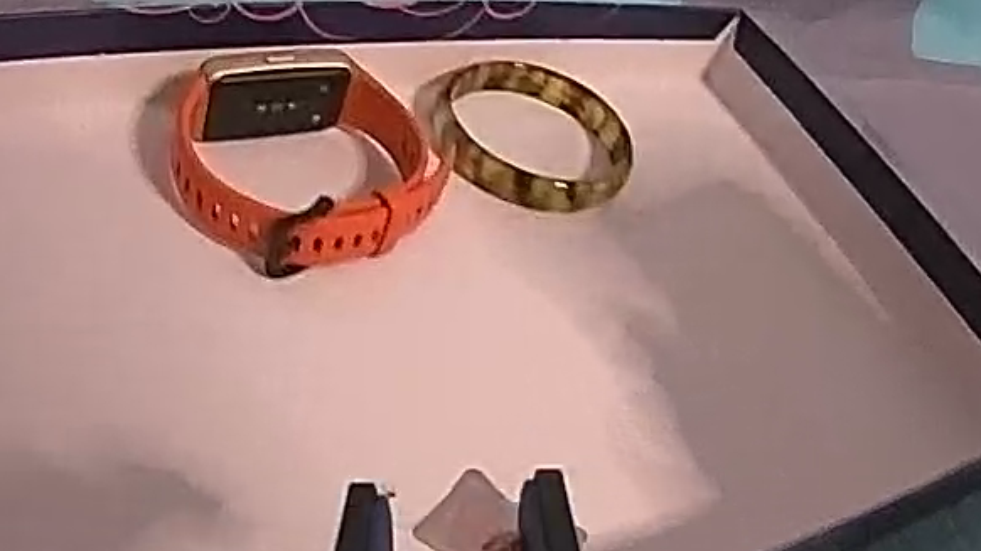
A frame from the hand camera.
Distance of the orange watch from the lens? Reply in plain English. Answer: Looks like 26.7 centimeters.
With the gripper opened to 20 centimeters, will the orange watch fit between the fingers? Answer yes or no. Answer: Yes.
